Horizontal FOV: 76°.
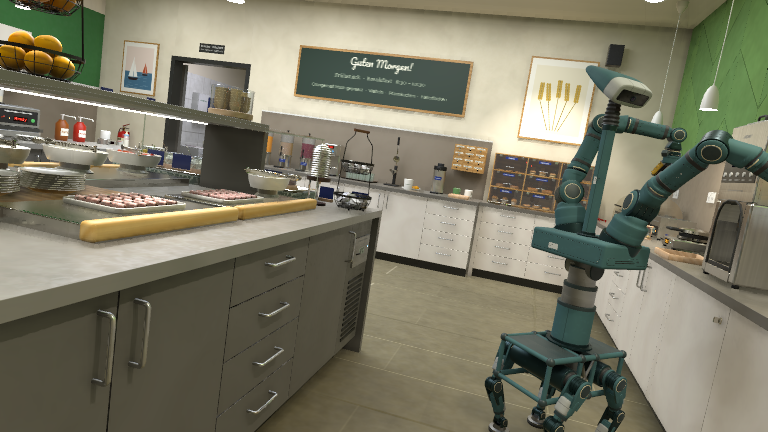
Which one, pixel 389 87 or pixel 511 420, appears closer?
pixel 511 420

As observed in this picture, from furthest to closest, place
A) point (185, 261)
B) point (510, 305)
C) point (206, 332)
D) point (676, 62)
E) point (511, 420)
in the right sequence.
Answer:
point (676, 62), point (510, 305), point (511, 420), point (206, 332), point (185, 261)

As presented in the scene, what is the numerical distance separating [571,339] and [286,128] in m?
5.16

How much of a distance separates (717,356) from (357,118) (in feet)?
16.23

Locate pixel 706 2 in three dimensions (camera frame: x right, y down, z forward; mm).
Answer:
(2948, -1952, 4468)

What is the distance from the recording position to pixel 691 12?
4754 mm

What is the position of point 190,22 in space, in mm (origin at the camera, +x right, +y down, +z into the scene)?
(-2684, -2684, 6780)

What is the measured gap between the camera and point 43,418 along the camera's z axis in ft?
3.04

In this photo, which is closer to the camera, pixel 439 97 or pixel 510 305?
pixel 510 305

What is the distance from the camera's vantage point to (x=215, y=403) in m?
1.52

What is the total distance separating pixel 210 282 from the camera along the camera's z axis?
1381 millimetres

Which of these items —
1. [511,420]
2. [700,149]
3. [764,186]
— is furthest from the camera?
[511,420]

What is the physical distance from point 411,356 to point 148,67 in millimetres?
6092

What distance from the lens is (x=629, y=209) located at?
194.6cm

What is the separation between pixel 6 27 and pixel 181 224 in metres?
5.91

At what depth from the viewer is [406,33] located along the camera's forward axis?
19.687 feet

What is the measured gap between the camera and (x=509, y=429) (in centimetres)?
233.9

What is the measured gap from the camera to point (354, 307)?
9.244 feet

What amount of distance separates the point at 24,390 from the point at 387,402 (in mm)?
1786

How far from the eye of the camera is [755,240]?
2055mm

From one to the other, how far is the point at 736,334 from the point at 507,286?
3538 mm

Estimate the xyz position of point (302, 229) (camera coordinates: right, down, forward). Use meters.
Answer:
(-0.306, 0.051, 1.832)

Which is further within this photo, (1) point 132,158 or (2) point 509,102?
(2) point 509,102
